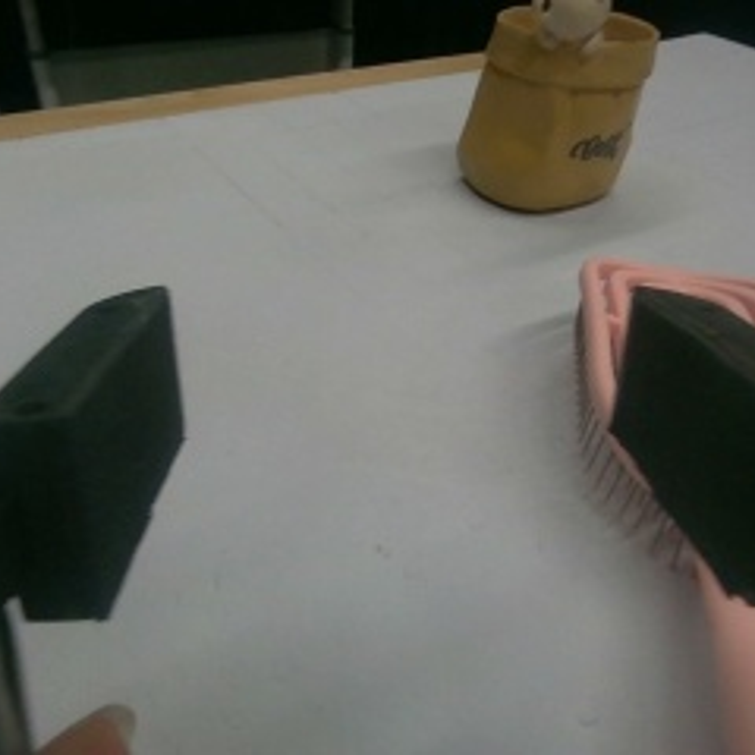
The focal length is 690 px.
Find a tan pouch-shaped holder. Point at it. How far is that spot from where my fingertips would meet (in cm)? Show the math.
Where the fingertips would meet: pixel (396, 349), depth: about 10.8 cm
Tan pouch-shaped holder: pixel (548, 133), depth: about 30.7 cm
Forward = object depth - fingertip depth = 30.7 - 10.8 = 19.9 cm
Right of the fingertips: about 7.7 cm
Down from the fingertips: about -10.6 cm
Distance = sqrt(forward^2 + right^2 + down^2) = sqrt(19.9^2 + 7.7^2 + (-10.6)^2) = 23.8 cm
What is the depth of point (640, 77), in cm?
30.8
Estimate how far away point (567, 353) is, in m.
0.25
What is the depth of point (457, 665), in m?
0.15
